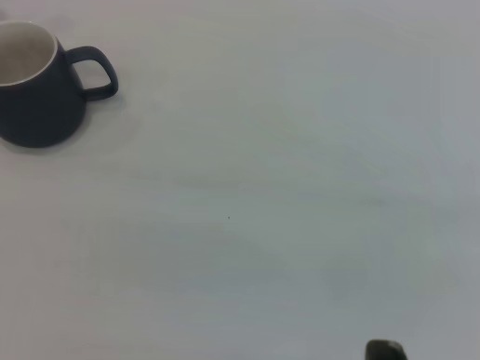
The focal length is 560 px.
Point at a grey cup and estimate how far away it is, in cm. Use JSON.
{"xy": [42, 86], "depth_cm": 49.1}
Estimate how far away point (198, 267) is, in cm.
50.2
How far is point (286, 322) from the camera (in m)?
0.482
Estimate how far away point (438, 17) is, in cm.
66.4
